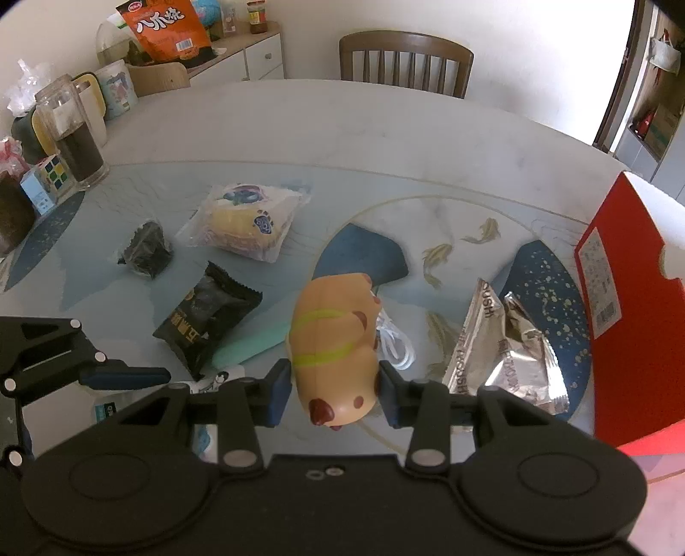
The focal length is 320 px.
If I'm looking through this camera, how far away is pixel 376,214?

Around 29.0 cm.

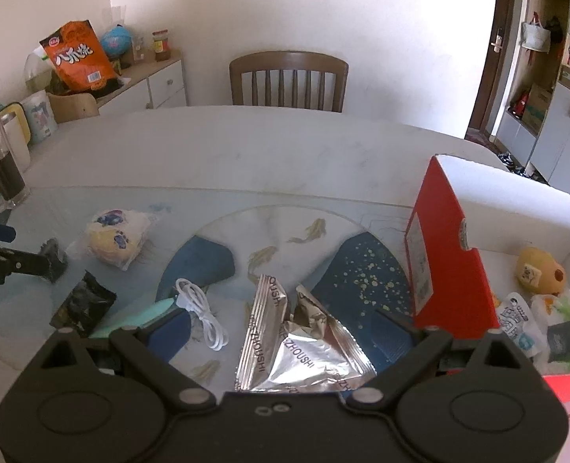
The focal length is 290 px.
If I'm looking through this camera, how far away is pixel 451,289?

Around 18.2 cm.

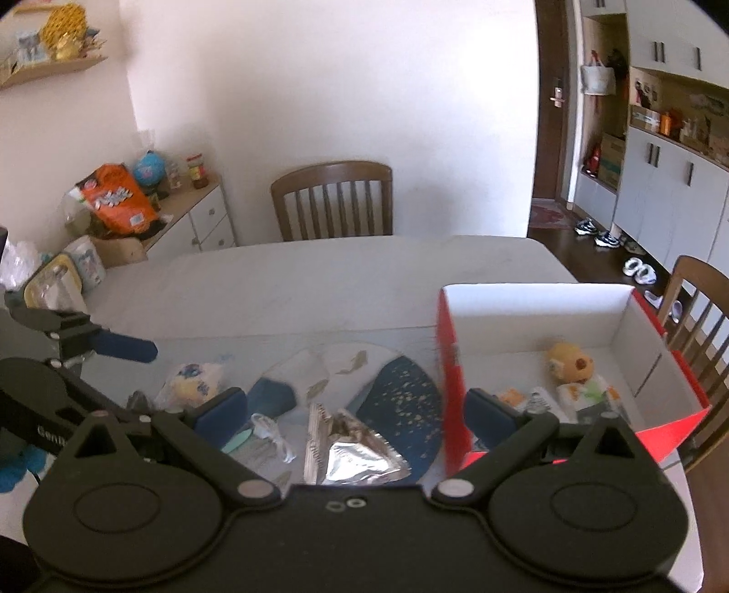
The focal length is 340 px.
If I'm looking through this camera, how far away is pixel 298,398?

Around 41.1 cm.

